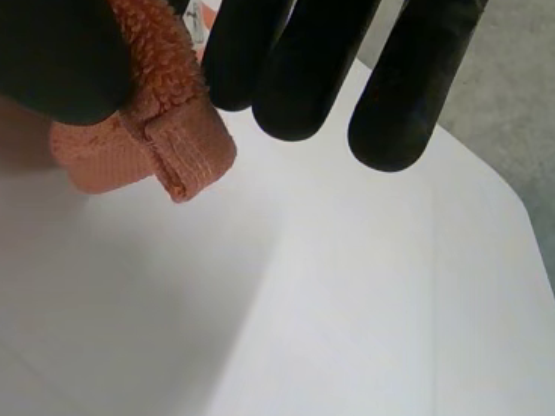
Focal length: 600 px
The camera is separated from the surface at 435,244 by 16.4 inches.
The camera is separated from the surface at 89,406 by 6.8 inches.
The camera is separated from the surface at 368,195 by 15.7 inches.
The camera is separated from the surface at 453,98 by 25.7 inches.
